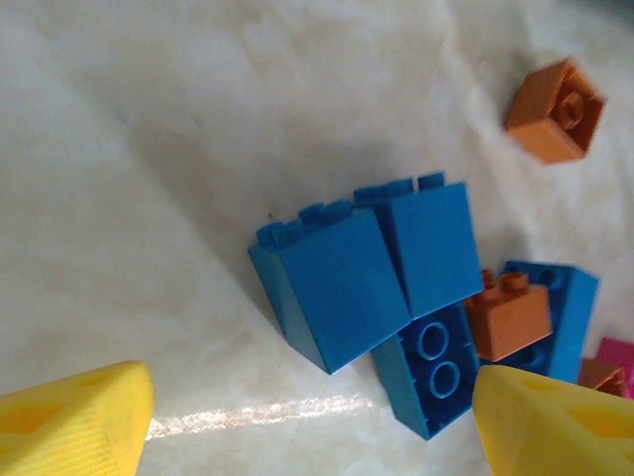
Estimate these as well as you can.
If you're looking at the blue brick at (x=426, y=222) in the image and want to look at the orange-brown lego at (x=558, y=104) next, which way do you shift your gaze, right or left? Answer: right
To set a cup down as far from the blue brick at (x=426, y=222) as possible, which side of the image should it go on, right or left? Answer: left
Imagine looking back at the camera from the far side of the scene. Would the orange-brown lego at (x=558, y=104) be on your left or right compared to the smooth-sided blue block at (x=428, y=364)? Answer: left
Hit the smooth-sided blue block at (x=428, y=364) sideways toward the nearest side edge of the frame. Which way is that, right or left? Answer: right
